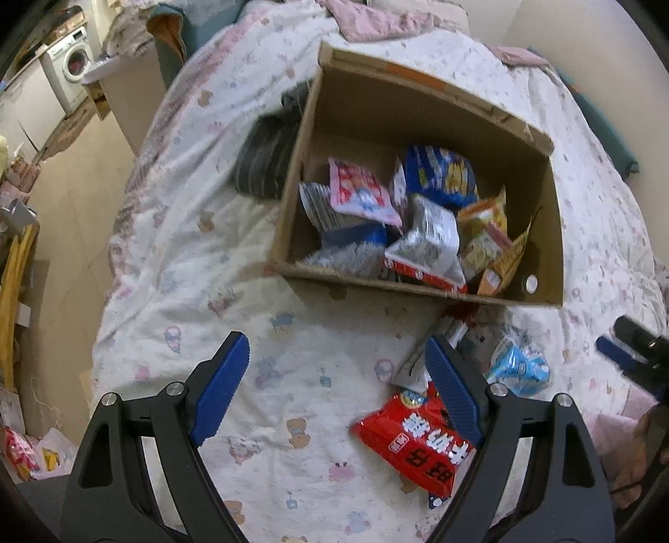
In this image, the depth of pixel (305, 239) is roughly 0.251 m.
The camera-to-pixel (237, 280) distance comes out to 0.225 m.
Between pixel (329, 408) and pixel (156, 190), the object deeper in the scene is pixel (156, 190).
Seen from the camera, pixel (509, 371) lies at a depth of 0.165 m.
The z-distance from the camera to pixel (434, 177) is 0.238 m.
